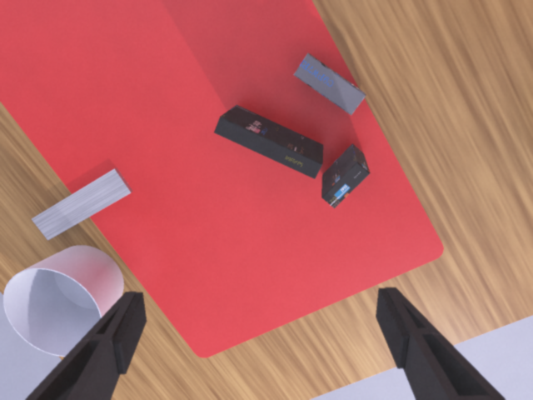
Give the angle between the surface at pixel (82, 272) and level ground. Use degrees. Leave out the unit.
82

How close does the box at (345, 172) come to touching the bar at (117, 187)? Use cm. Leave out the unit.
19

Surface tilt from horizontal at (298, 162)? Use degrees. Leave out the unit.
0

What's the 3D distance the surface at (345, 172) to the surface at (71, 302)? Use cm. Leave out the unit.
35

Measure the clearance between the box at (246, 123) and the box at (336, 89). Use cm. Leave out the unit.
4

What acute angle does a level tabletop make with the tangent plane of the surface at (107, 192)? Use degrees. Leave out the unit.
0

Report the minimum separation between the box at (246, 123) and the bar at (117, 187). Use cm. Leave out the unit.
12

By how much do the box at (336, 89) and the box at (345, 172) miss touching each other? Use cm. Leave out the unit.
3

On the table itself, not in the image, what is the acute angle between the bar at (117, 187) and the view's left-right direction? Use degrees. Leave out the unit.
30

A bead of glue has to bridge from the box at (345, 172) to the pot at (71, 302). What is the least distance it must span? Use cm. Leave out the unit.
23

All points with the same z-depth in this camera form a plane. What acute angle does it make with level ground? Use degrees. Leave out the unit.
22

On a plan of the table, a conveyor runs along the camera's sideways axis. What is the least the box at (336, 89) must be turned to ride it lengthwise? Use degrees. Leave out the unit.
33

